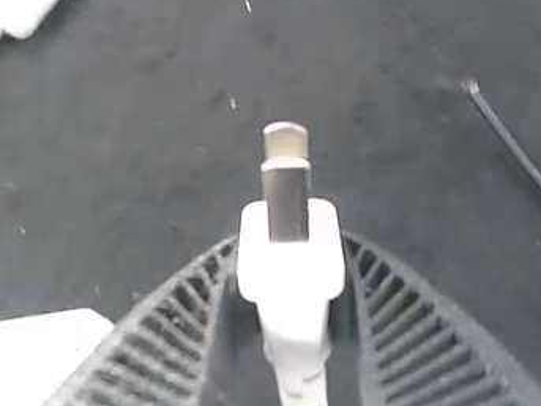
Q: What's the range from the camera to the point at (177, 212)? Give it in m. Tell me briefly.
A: 0.227 m, roughly.
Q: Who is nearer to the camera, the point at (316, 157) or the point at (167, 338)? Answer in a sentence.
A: The point at (167, 338) is in front.
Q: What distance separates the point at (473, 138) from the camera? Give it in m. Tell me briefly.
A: Close to 0.215 m.
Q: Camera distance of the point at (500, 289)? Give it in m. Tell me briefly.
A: Somewhere near 0.195 m.
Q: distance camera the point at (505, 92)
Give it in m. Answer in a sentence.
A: That's 0.219 m.
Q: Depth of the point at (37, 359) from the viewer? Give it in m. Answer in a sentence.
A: That's 0.204 m.
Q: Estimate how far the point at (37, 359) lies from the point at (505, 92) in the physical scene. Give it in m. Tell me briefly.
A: approx 0.157 m
